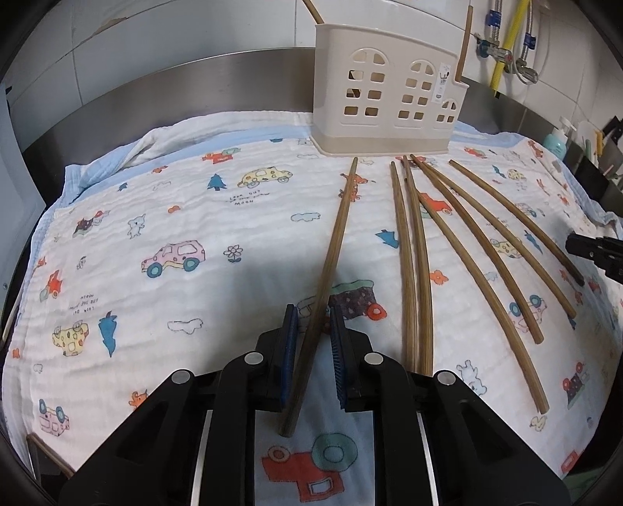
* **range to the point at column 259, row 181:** 20.6 cm
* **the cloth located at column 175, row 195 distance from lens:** 19.4 cm
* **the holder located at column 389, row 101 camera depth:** 20.2 cm
